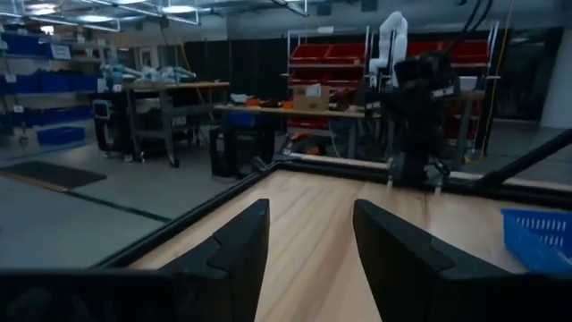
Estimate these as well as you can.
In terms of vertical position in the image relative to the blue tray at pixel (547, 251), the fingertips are further up.
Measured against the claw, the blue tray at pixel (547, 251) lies right.
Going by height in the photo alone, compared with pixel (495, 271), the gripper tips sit higher.
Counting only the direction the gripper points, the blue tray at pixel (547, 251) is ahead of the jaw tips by 8.0 in.
